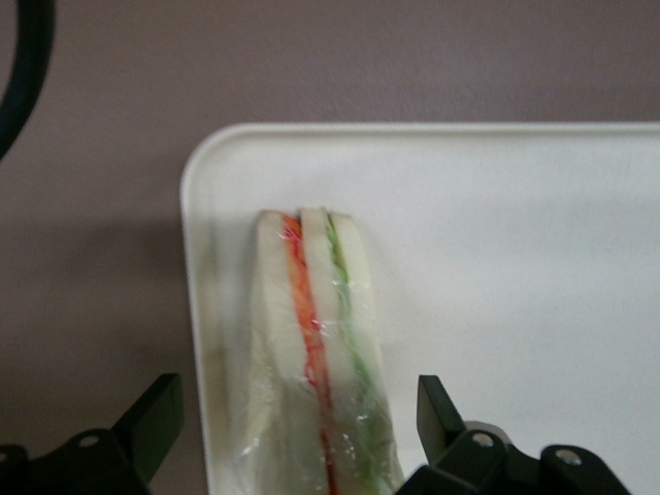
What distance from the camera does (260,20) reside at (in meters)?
0.185

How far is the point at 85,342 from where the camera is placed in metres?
0.205

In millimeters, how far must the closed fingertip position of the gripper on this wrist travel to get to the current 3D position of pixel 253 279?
62

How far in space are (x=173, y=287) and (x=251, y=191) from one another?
0.209 feet

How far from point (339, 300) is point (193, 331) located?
0.087m

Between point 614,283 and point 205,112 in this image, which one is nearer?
point 205,112

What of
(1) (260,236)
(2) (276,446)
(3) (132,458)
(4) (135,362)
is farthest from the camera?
(4) (135,362)

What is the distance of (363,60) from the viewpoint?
19.2cm

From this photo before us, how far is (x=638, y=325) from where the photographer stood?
231mm

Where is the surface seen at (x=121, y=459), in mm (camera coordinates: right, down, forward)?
(-52, 51, 98)

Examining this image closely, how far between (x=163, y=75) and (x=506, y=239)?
190mm

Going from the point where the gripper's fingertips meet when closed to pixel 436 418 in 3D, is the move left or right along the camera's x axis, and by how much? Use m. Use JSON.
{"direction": "right", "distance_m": 0.043}

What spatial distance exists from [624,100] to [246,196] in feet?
0.662

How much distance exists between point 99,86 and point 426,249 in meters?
0.176

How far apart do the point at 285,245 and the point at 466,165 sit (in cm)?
10.2

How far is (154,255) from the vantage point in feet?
0.656

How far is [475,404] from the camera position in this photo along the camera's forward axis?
230 mm

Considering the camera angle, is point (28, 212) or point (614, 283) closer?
point (28, 212)

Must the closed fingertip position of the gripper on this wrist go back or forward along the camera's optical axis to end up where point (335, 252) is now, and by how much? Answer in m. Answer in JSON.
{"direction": "forward", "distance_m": 0.024}

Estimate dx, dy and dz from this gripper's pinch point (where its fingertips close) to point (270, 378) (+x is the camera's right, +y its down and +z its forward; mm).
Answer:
(-13, -1, 0)

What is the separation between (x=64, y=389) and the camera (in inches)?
8.21

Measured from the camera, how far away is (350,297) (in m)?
0.177

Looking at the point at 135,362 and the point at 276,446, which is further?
the point at 135,362

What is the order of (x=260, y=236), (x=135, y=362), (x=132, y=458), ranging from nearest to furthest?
(x=132, y=458), (x=260, y=236), (x=135, y=362)

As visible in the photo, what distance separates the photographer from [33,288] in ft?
0.647

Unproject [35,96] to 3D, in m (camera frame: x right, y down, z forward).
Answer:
(-0.130, -0.068, 0.174)

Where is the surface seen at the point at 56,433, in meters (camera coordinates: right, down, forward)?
(-0.148, 0.097, 0.213)
